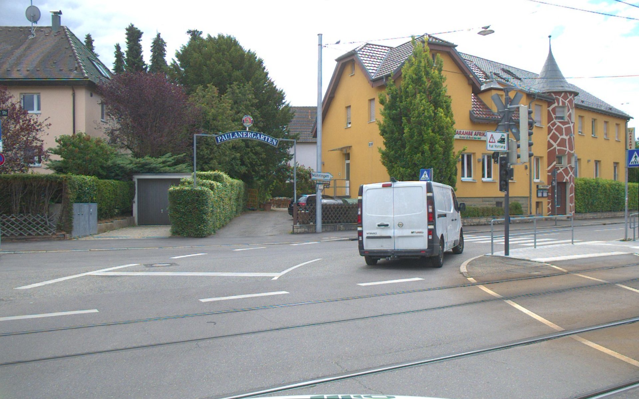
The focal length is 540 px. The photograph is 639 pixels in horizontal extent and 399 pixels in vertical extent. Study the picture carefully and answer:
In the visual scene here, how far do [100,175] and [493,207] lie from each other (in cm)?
2180

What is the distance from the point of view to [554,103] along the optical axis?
35637 mm

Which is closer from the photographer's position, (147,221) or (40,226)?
(40,226)

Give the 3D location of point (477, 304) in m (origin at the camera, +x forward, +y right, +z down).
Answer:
(7.85, 2.23, 1.51)

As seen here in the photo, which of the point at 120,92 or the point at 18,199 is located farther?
the point at 120,92

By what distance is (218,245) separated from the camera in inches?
774

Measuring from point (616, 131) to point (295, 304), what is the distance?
4817 centimetres

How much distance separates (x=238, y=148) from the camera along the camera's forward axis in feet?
119

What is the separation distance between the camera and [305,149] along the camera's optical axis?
6211cm

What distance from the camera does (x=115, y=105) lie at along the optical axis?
29434mm

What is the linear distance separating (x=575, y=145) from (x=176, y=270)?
31.7 metres

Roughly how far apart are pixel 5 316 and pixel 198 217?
14.3m

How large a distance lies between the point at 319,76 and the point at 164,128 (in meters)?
9.58

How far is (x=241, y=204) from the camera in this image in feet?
116

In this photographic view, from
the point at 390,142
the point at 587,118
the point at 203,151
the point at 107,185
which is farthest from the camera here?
the point at 587,118

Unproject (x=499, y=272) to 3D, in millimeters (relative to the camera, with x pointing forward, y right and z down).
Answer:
(11397, 3699, 1536)

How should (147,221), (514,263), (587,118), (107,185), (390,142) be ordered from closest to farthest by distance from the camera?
(514,263) → (107,185) → (147,221) → (390,142) → (587,118)

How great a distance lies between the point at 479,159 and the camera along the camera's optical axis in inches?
1268

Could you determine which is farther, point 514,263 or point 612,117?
point 612,117

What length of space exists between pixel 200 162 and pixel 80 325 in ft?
90.8

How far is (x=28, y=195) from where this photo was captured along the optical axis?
64.5 ft

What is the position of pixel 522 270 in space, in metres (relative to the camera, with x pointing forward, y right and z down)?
(11.49, 4.22, 1.52)

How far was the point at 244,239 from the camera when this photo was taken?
21677 mm
